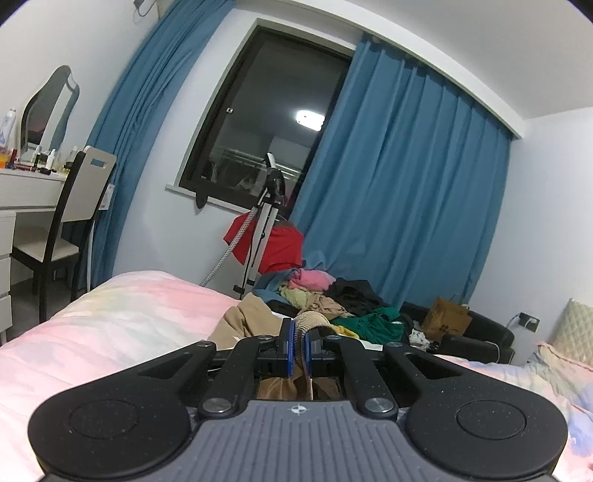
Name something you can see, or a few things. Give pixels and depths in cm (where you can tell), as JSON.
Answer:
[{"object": "garment", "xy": [245, 319], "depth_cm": 53.6}, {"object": "chair", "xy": [70, 208], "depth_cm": 89.7}, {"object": "tripod stand", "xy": [259, 223], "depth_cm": 116.4}, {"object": "dark sofa", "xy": [478, 337]}]

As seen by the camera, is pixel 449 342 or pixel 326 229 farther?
pixel 326 229

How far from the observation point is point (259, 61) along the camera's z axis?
1663mm

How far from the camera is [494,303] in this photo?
1.71m

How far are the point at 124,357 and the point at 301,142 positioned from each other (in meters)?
1.79

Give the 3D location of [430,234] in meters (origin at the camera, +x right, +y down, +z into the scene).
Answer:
(0.950, -0.175, 1.804)

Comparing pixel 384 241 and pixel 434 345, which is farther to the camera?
pixel 384 241

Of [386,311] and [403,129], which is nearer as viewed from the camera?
[386,311]

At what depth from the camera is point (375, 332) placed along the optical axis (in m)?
1.32

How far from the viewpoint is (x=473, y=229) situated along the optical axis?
1.89 meters

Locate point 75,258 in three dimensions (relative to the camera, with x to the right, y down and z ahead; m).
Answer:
(-1.148, -0.003, 1.106)

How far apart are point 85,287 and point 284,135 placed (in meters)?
1.74

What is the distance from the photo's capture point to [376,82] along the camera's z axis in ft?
5.15

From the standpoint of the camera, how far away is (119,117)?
4.545 ft

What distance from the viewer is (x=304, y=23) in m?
1.52

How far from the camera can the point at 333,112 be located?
1.75 m

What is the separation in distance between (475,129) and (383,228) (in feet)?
4.05

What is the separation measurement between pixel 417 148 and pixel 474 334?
1.37 m
